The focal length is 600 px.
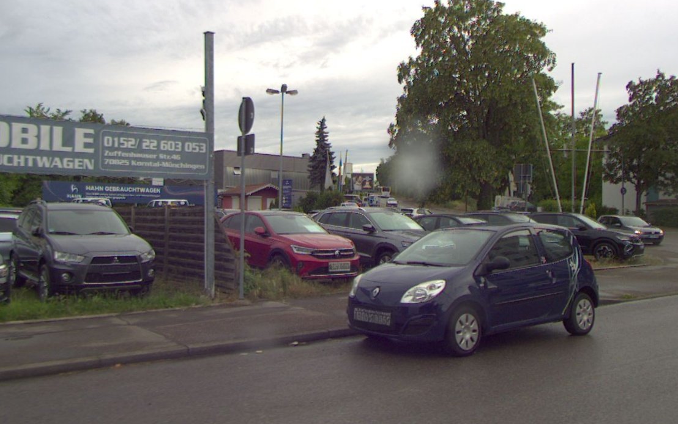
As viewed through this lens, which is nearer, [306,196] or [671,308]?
[671,308]

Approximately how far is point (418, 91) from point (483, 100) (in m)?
4.01

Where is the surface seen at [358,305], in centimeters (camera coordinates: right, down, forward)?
(22, 108, 728)

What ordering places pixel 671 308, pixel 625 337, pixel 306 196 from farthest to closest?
pixel 306 196
pixel 671 308
pixel 625 337

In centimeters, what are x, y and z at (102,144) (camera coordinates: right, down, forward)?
(-374, -102, 916)

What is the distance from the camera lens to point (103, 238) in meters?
9.47

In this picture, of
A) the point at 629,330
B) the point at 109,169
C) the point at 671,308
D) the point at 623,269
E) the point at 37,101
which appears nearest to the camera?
the point at 629,330

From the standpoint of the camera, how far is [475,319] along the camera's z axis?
7228mm

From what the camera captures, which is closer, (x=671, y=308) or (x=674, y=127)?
(x=671, y=308)

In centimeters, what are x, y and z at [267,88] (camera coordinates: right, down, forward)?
(-424, -691, 3467)

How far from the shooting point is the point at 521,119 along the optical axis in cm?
3913

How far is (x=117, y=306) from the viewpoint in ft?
29.1

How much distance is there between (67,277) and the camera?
29.8 feet

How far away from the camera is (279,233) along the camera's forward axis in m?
11.8

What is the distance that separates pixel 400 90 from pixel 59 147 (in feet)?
111

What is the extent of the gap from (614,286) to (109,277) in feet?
33.6

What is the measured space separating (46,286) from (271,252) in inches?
168

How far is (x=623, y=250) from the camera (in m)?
20.1

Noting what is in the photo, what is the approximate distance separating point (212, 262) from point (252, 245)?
162cm

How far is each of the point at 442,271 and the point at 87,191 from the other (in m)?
45.0

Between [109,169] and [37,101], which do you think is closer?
[109,169]

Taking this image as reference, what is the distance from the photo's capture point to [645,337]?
786 centimetres

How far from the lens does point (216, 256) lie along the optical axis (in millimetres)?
10732
